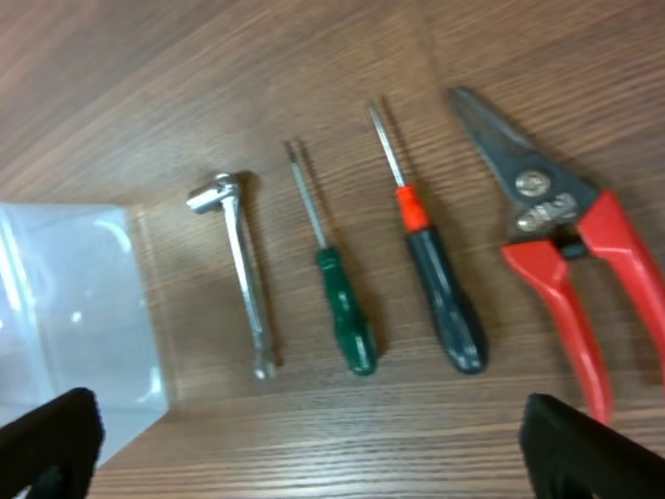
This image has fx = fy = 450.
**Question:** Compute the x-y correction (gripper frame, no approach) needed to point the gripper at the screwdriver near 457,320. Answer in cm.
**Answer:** 7.0 to the right / 5.0 down

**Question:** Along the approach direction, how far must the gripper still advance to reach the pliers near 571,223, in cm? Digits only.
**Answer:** 11.3

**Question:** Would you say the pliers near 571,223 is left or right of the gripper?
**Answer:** right

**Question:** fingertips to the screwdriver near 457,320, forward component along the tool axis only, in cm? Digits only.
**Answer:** 11.1

